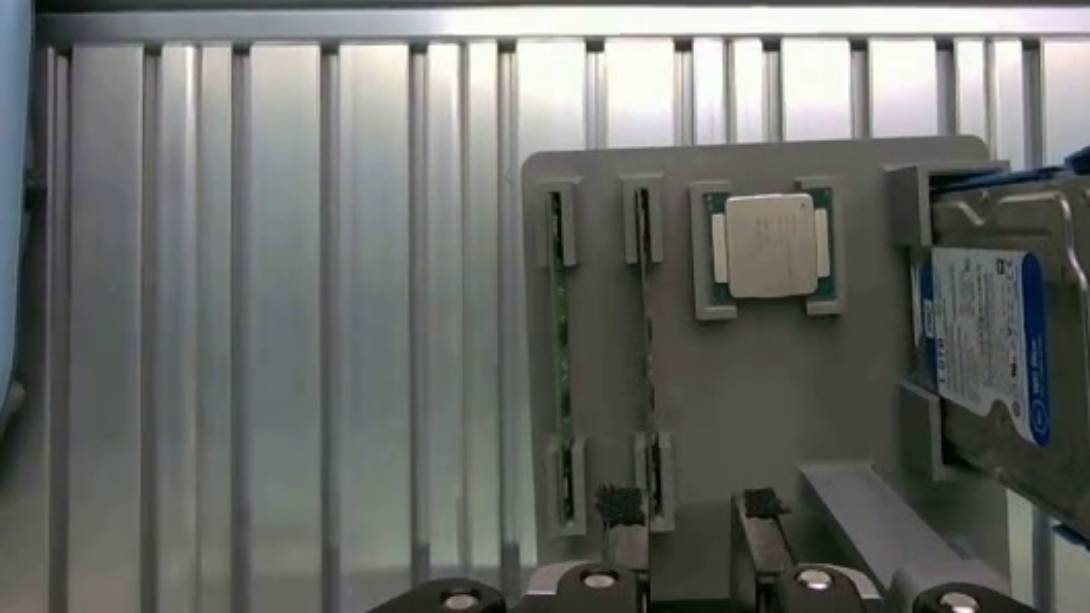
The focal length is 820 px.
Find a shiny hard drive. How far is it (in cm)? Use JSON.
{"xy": [1012, 345], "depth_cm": 26.0}
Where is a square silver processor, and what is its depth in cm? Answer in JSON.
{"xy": [773, 246], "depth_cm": 34.4}
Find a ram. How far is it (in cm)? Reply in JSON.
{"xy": [647, 345], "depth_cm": 35.0}
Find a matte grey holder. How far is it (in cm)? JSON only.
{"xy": [818, 399], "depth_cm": 35.6}
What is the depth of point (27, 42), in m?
0.327
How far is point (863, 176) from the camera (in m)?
0.361
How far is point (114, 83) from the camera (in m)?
0.360
